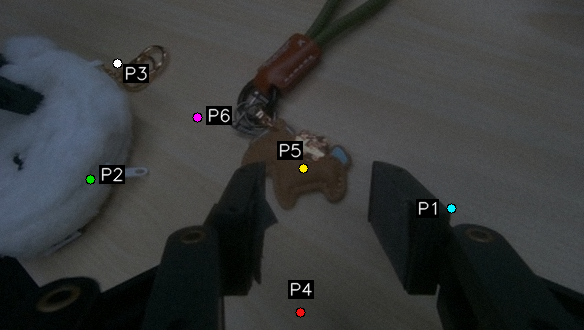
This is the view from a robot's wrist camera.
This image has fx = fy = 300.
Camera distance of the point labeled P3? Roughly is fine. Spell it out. twenty-two centimetres
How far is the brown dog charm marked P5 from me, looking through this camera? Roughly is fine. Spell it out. fifteen centimetres
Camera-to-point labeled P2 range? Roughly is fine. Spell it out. seventeen centimetres
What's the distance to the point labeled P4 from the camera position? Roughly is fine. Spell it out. fourteen centimetres
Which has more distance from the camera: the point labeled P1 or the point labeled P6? the point labeled P6
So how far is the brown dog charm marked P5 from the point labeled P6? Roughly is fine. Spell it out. eight centimetres
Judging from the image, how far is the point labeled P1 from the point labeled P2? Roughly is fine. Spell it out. nineteen centimetres
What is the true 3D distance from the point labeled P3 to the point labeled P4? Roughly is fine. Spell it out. twenty-one centimetres
